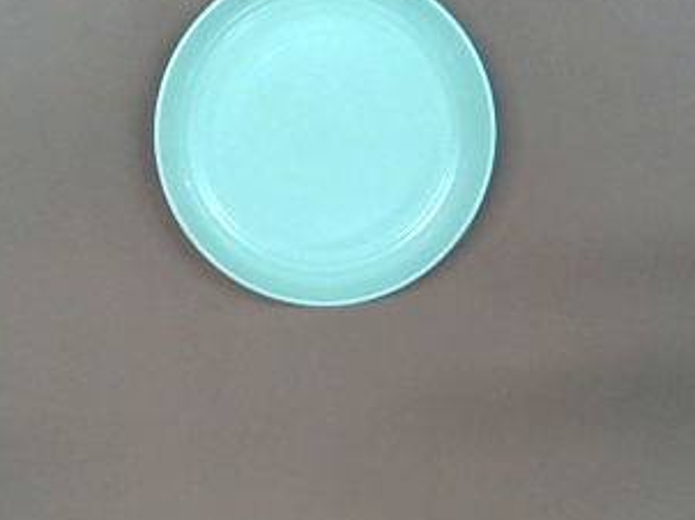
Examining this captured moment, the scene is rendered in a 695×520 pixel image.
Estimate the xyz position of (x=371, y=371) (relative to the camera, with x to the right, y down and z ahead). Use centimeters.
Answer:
(1.6, 7.4, 58.5)

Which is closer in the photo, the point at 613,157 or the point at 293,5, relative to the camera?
the point at 293,5

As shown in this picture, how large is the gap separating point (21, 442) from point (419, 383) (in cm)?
27.1

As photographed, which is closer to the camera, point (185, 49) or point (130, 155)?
point (185, 49)

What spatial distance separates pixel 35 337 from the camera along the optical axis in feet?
1.874

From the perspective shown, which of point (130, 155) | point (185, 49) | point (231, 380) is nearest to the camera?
point (185, 49)

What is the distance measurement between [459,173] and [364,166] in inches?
2.25

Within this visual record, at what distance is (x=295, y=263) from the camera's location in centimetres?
55.7

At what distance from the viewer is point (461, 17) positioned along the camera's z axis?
0.538 meters

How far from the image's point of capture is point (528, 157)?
1.829 feet

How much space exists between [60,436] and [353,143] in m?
0.275

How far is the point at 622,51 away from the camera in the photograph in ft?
1.791

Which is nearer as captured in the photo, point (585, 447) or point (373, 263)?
point (373, 263)

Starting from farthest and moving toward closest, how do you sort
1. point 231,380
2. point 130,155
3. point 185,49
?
point 231,380 → point 130,155 → point 185,49

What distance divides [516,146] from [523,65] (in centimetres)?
4.8

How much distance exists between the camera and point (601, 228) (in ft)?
1.868

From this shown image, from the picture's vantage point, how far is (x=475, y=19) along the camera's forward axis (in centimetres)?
53.8

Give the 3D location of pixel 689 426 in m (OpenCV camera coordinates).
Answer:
(0.230, 0.113, 0.602)

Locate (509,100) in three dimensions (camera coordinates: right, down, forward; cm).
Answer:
(9.8, -9.6, 55.0)

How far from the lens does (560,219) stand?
567mm

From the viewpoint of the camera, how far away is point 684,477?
24.02 inches

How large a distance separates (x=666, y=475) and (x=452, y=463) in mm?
148

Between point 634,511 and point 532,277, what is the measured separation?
0.614ft
